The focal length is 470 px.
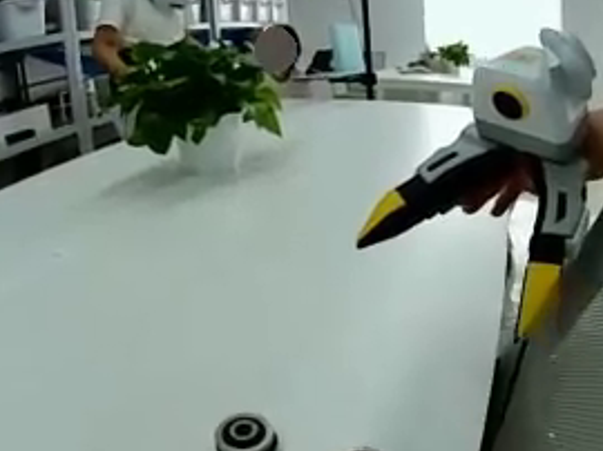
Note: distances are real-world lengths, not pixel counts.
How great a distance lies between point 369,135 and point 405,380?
100.7cm

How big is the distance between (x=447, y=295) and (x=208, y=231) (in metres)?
0.369

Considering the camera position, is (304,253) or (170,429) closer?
(170,429)

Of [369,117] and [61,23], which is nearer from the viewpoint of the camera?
[369,117]

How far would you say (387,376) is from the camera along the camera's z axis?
38.3cm

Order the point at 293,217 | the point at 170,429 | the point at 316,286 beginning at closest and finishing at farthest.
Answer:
the point at 170,429
the point at 316,286
the point at 293,217

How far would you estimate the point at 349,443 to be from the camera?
0.314 metres

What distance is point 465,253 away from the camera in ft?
1.952

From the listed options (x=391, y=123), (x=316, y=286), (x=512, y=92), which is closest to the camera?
(x=512, y=92)

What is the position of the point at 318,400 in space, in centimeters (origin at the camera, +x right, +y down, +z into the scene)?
(1.4, 13.9, 35.9)

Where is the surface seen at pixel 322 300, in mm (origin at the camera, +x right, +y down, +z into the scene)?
(23, 80, 503)

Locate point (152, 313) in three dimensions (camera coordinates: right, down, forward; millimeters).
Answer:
(-162, 94, 490)

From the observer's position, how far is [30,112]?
2.385 m

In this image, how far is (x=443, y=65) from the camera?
4.067 meters

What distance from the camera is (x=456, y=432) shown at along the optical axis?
1.042 feet

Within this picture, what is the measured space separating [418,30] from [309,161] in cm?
494.2

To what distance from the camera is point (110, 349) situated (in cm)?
43.0

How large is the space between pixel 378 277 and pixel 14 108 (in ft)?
9.537

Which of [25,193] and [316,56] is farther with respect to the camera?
[316,56]

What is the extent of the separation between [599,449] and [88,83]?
3.005 metres

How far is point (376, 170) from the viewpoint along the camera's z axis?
0.955 m

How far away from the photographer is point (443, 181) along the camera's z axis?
1.082 feet

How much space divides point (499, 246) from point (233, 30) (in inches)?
150.67
